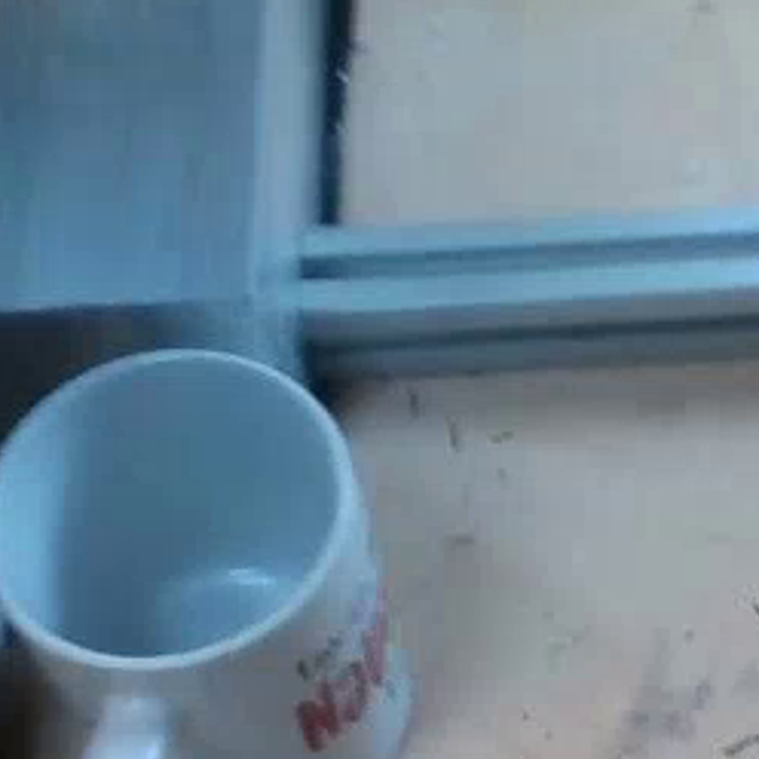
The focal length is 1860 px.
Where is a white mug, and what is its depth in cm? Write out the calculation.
Pixel: (175, 527)
Edge pixels: (49, 685), (383, 597)
Apparent span = √((383 - 49)² + (685 - 597)²) = 345 px
Actual span ≈ 7.7 cm
Depth = focal length · actual span / apparent span = 1860 · 7.7 / 345 = 41.5 cm
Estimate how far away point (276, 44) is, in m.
0.514
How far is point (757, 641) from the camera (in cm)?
48.1
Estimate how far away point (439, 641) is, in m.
0.491
